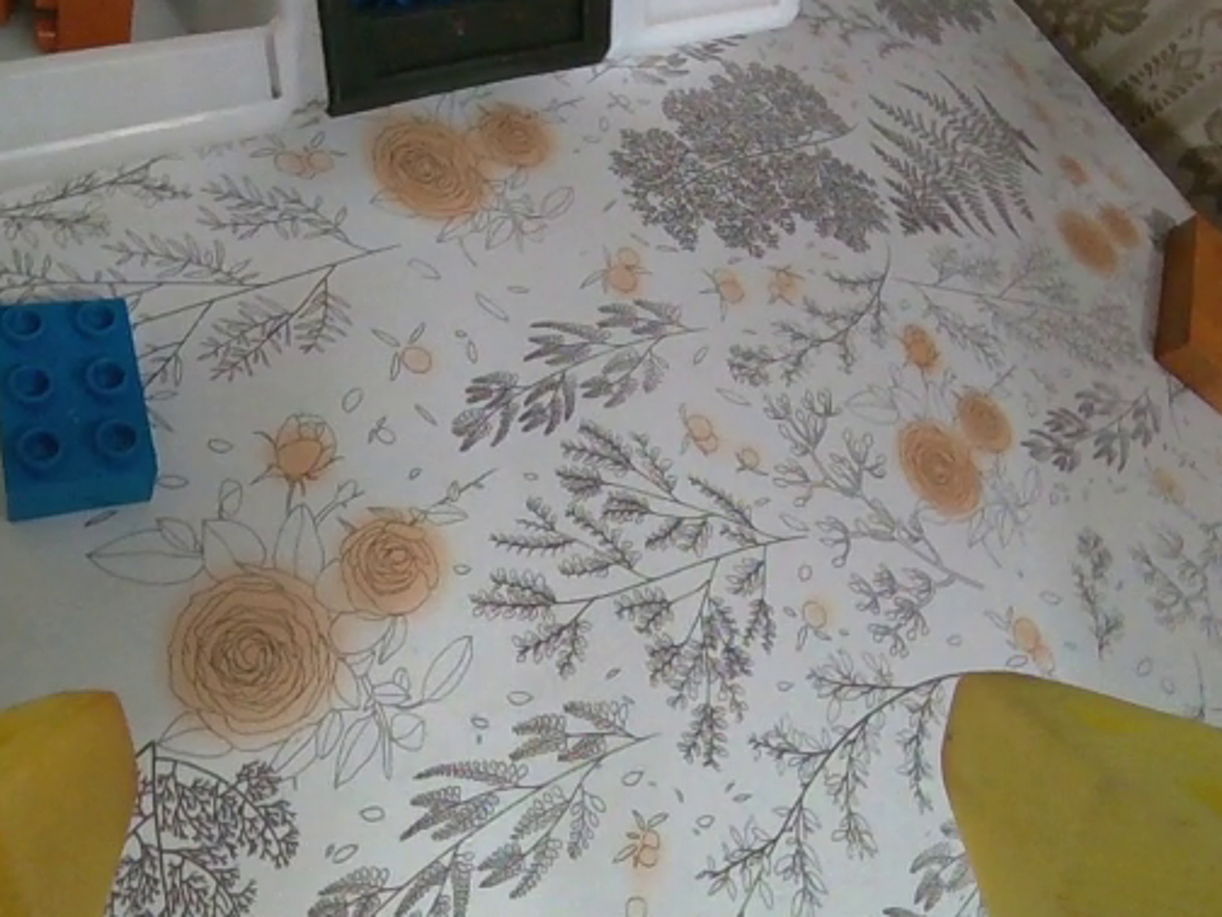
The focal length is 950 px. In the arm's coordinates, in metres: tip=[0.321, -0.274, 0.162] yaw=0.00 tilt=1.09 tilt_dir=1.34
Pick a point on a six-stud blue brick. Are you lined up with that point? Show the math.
Six-stud blue brick: at (69, 406)
Going straight down, the gripper lands at: (270, 886)
Gap right in the image ≈ -0.064 m
Gap up in the image ≈ 0.093 m
Image right, in the arm's axes = (cos(yaw), sin(yaw)) = (cos(0.00), sin(0.00)) = (1.000, 0.000)
Image up, in the arm's axes = (-sin(yaw), cos(yaw)) = (0.000, 1.000)
Move = gap right · image right + gap up · image up = -0.064 · (1.000, 0.000) + 0.093 · (0.000, 1.000) = (-0.064, 0.093) m
Target = tip + move = (0.321, -0.274) + (-0.064, 0.093) = (0.257, -0.181) m
Length of the move = √((-0.064)² + 0.093²) = 0.113 m
Lined up (within 0.02 m)? 0.113 ≥ 0.02, so no
